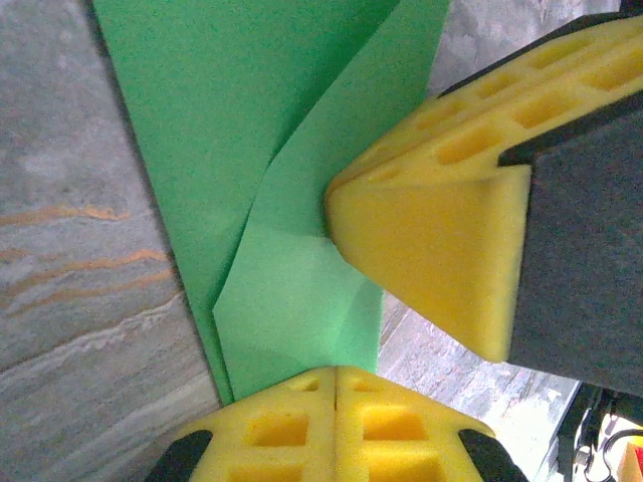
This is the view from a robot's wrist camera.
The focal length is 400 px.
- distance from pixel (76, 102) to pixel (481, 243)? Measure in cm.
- 5.8 centimetres
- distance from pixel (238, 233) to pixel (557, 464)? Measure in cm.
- 35.0 centimetres
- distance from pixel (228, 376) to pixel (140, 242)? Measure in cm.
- 3.1 centimetres
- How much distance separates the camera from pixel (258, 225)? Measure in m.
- 0.072 metres
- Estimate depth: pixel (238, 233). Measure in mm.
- 70 millimetres
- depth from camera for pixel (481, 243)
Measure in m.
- 0.056 metres
